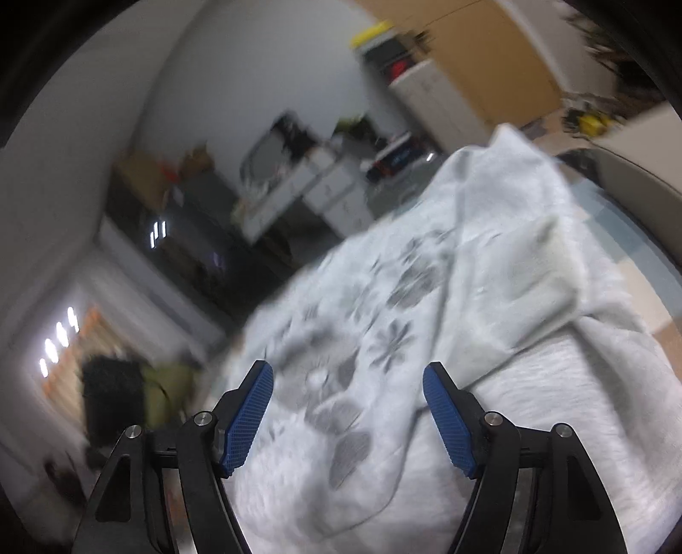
The estimated depth of point (471, 129) from the camera is 1.05 m.
From where the picture was taken, point (226, 167) is about 1.93 m away.
The straight-line distance between point (303, 216) and point (267, 113) is 0.92 m.
Along the camera's viewing axis, point (385, 175) is 1.23 m out.
